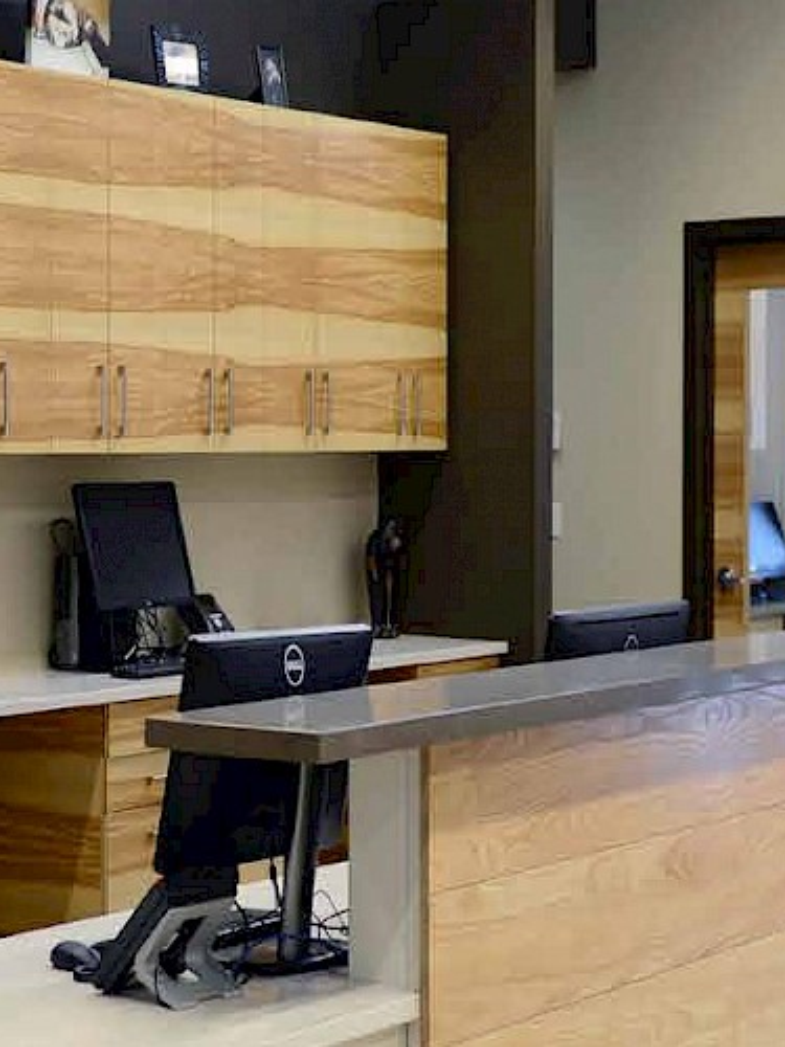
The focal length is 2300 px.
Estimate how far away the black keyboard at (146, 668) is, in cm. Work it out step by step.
Edges: (109, 672), (183, 663)
Real span ≈ 20.2 cm
Apparent span = sqrt((183 - 109)^2 + (672 - 663)^2) = 75 px
Depth = focal length * real span / apparent span = 2300 * 20.2 / 75 = 619.5 cm
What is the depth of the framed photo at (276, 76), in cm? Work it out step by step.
Edges: (268, 45), (277, 106)
Real span ≈ 18.5 cm
Apparent span = sqrt((277 - 268)^2 + (106 - 45)^2) = 62 px
Depth = focal length * real span / apparent span = 2300 * 18.5 / 62 = 686.3 cm
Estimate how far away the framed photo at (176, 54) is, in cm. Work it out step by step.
Edges: (179, 28), (179, 88)
Real span ≈ 17.2 cm
Apparent span = 88 - 28 = 60 px
Depth = focal length * real span / apparent span = 2300 * 17.2 / 60 = 659.3 cm
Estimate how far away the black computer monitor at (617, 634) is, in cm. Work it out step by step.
Edges: (546, 637), (690, 618)
Real span ≈ 25.8 cm
Apparent span = sqrt((690 - 546)^2 + (637 - 618)^2) = 145 px
Depth = focal length * real span / apparent span = 2300 * 25.8 / 145 = 409.2 cm
